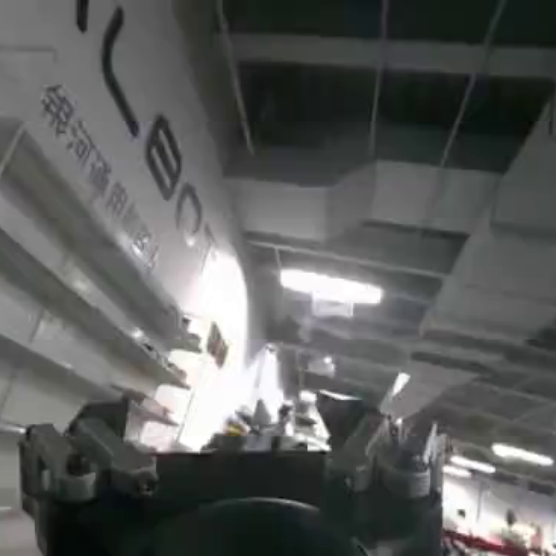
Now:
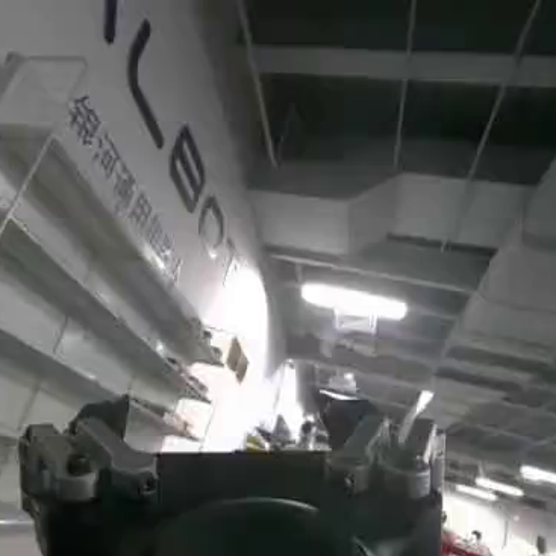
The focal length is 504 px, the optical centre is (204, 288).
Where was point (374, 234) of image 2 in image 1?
[351, 220]
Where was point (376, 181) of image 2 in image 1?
[351, 168]
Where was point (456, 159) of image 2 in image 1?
[430, 147]
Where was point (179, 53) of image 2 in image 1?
[153, 41]
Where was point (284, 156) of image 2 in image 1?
[261, 144]
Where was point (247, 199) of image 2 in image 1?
[225, 186]
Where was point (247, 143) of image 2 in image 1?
[224, 130]
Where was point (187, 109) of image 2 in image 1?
[162, 97]
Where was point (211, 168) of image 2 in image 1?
[188, 156]
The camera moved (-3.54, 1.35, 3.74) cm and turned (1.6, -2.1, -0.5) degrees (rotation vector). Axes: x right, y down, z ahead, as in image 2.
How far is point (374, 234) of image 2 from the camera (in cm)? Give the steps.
Match in image 1: (351, 220)
Lens distortion: small
Without the rotation = (351, 220) rotated by (-1.6, 2.1, 0.5) degrees = (371, 235)
Shift in x = 371 - 374 = -3 px, too small to triangulate
Depth: about 582.7 cm
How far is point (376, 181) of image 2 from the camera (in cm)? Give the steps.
Match in image 1: (351, 168)
Lens distortion: small
Without the rotation = (351, 168) rotated by (-1.6, 2.1, 0.5) degrees = (371, 183)
Shift in x = 371 - 376 = -5 px, too small to triangulate
Depth: about 491.2 cm
